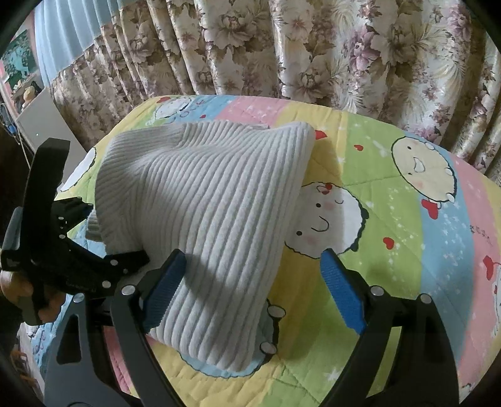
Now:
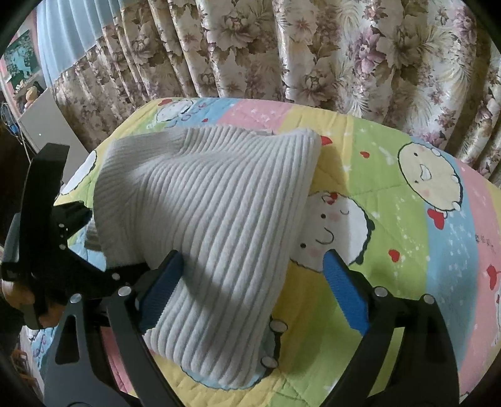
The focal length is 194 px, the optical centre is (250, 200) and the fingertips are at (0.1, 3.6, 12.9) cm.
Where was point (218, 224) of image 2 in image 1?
[215, 208]
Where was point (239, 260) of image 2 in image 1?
[234, 241]
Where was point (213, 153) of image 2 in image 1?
[210, 146]
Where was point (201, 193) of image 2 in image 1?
[199, 181]
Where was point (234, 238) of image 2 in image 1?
[230, 220]
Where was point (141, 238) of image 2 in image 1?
[140, 226]
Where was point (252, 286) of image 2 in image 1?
[247, 267]
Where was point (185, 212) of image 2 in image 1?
[184, 198]
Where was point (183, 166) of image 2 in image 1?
[182, 157]
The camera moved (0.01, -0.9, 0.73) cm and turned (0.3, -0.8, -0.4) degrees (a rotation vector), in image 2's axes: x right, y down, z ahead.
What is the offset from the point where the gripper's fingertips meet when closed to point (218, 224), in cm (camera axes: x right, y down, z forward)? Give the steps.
In image 1: (215, 208)
Lens distortion: small
Corrected for the turn = (215, 208) rotated by (-0.3, 0.8, 0.4) degrees = (218, 209)
Parallax in y = 209 - 224 = -15 px
Pixels from centre = 209 - 200 = 9 px
Depth = (focal length × move down - pixels from centre × move ahead) / parallax = (194 × (-0.9) - 9 × 0.73) / (-15) = (-174.6 - 6.57) / (-15) = -181.17 / (-15) = 12.1 cm
Right of the camera = (x - centre x) × depth / focal length = (218 - 250) × 12.1 / 194 = -2.0 cm
Down from the camera = (y - centre y) × depth / focal length = (224 - 200) × 12.1 / 194 = 1.5 cm
Offset = (right, down, depth) - fingertips = (-2.0, 1.5, 12.1) - (0.1, 3.6, 12.9) = (-2.1, -2.1, -0.8) cm
Between the fingers? no
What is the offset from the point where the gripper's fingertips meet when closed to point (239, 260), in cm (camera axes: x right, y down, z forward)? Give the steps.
In image 1: (234, 241)
Lens distortion: small
Corrected for the turn = (234, 241) rotated by (-0.3, 0.8, 0.4) degrees = (236, 242)
Parallax in y = 242 - 260 = -18 px
Pixels from centre = 242 - 200 = 42 px
Depth = (focal length × move down - pixels from centre × move ahead) / parallax = (194 × (-0.9) - 42 × 0.73) / (-18) = (-174.6 - 30.66) / (-18) = -205.26 / (-18) = 11.4 cm
Right of the camera = (x - centre x) × depth / focal length = (239 - 250) × 11.4 / 194 = -0.6 cm
Down from the camera = (y - centre y) × depth / focal length = (260 - 200) × 11.4 / 194 = 3.5 cm
Offset = (right, down, depth) - fingertips = (-0.6, 3.5, 11.4) - (0.1, 3.6, 12.9) = (-0.7, -0.1, -1.5) cm
Between the fingers? yes
